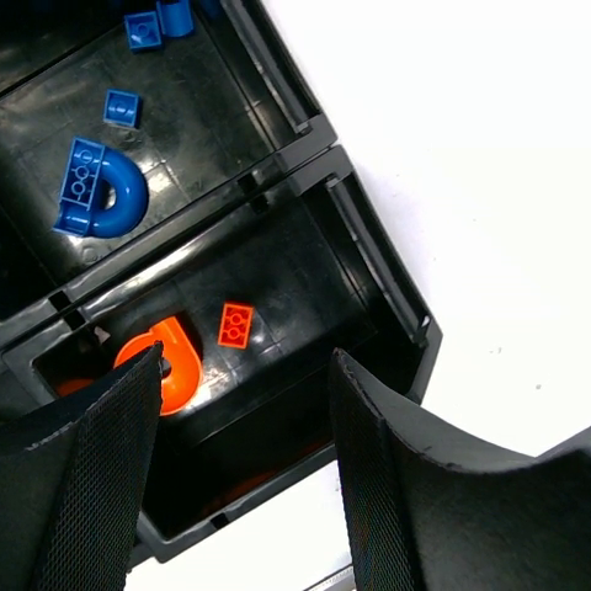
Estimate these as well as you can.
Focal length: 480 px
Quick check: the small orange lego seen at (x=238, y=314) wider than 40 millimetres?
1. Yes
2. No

2

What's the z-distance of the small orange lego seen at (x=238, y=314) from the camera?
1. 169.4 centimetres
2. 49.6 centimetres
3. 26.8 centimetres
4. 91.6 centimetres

3

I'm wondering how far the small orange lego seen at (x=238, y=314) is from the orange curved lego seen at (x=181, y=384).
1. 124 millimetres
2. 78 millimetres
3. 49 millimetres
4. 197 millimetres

3

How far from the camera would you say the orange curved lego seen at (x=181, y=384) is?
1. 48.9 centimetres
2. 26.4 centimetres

2

